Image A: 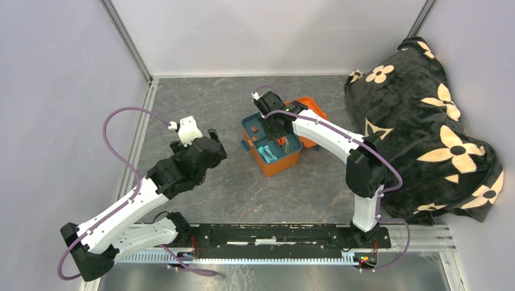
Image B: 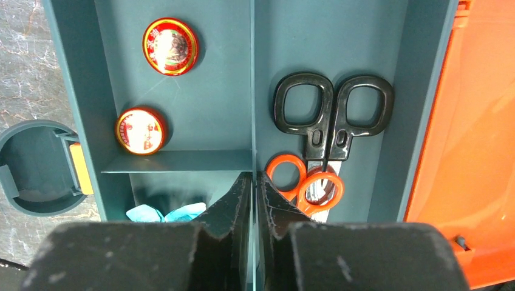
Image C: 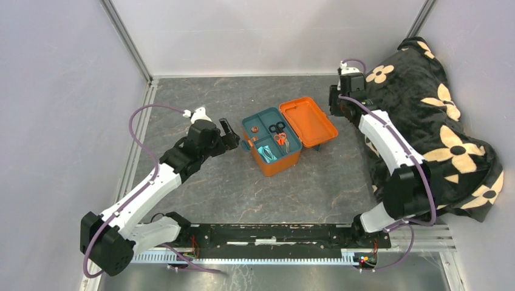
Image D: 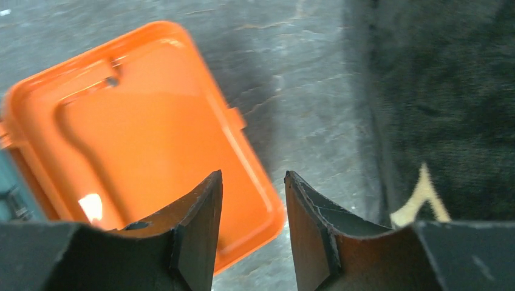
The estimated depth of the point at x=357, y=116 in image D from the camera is 317mm.
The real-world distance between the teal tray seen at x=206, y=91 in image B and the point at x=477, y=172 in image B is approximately 191mm.
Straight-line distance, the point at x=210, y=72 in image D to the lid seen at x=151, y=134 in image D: 118mm.
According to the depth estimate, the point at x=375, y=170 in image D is 319mm from the camera.
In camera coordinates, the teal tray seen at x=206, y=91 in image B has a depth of 137mm.
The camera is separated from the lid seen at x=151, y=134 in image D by 240mm.
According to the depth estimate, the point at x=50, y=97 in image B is 238mm from the camera.
